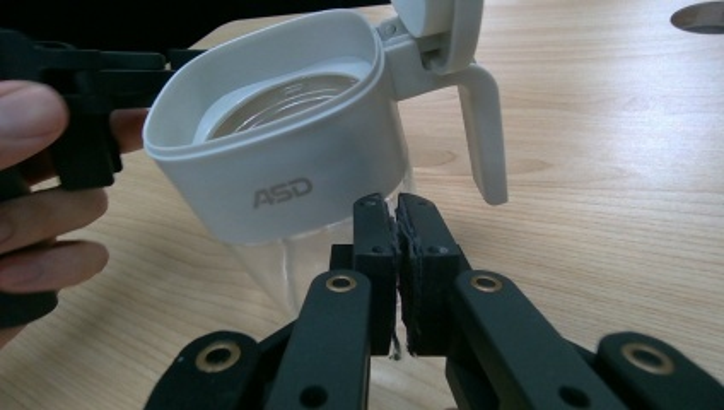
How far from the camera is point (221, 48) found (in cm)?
13.6

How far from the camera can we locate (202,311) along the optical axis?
189mm

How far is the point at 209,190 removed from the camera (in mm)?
110

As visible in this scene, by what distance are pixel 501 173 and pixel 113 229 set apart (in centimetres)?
26.0

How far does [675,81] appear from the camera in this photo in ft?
0.709

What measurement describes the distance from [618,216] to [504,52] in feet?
0.574

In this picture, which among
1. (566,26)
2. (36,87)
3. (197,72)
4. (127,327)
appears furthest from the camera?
(566,26)

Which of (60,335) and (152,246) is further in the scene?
(152,246)

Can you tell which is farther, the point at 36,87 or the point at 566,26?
the point at 566,26

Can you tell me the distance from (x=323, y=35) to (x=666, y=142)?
0.179m

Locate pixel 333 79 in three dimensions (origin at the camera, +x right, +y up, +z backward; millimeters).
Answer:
(-11, 48, -142)

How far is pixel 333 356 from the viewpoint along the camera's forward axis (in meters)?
0.053

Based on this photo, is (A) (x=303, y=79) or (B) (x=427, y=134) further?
(B) (x=427, y=134)

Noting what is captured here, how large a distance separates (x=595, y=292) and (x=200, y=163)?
0.150m

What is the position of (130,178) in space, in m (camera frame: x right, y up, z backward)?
(-0.192, 0.022, -0.307)

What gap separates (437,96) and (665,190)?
5.91 inches

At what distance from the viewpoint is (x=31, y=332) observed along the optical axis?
212mm

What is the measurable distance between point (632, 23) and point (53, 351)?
1.399 feet

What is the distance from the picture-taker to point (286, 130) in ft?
0.285

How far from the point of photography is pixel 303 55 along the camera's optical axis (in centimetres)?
14.7

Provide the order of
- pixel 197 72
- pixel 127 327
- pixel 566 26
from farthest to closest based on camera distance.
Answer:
pixel 566 26 > pixel 127 327 > pixel 197 72

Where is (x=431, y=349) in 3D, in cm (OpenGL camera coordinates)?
(1.5, -3.1, -7.9)

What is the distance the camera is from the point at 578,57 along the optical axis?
0.259 metres
